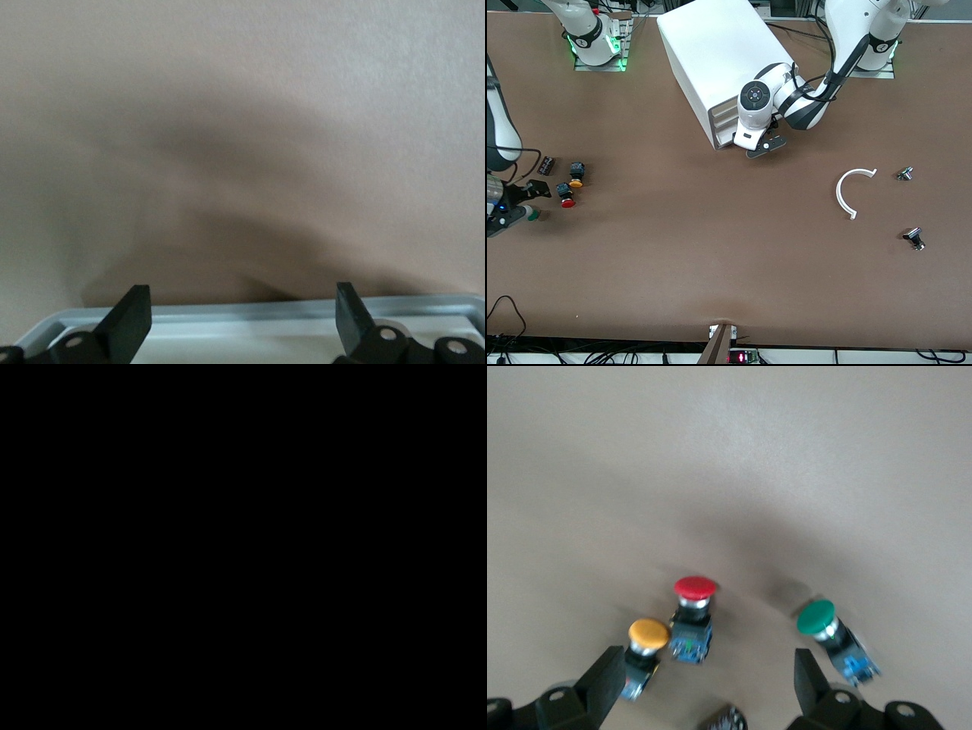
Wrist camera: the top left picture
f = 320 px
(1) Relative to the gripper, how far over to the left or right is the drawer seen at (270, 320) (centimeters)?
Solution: right by 1.3 centimeters
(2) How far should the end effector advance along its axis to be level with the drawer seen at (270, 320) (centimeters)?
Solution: 2.3 centimeters
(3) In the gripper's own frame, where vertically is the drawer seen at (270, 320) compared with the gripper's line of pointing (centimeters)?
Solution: down by 3.0 centimeters
